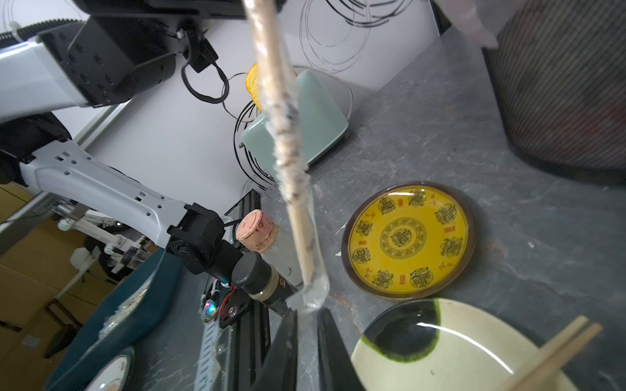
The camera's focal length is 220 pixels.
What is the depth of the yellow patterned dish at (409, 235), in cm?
23.8
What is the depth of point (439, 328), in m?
0.184
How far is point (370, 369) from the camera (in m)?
0.195
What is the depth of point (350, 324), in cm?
24.0
